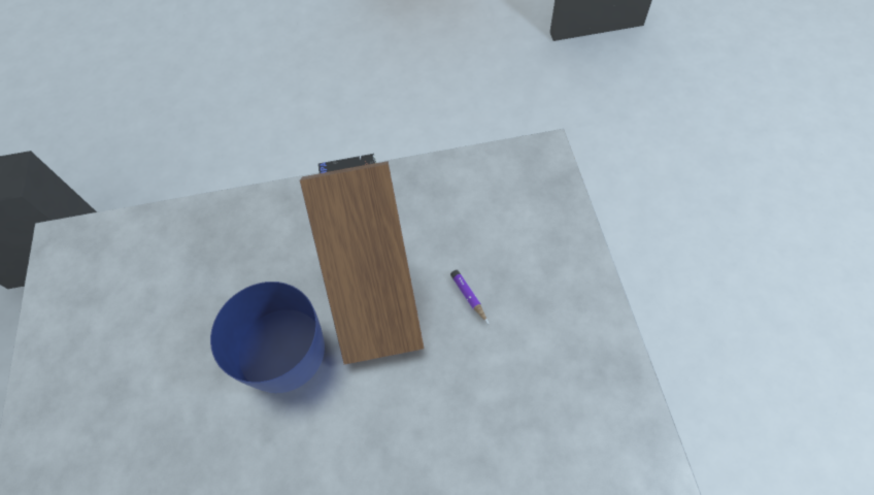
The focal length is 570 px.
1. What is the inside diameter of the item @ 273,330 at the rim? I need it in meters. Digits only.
0.13
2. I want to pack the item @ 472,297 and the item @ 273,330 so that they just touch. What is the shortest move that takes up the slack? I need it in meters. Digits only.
0.20
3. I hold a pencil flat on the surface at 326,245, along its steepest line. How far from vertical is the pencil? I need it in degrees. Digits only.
45
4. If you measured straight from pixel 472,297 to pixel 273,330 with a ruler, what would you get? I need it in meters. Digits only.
0.28
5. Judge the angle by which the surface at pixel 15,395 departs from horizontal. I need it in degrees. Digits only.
0
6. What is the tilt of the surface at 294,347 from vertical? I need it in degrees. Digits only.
90
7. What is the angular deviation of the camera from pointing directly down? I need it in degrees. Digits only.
28
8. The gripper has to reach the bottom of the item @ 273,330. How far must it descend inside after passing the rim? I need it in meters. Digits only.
0.08
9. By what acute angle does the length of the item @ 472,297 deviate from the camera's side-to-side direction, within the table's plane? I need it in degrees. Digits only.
60
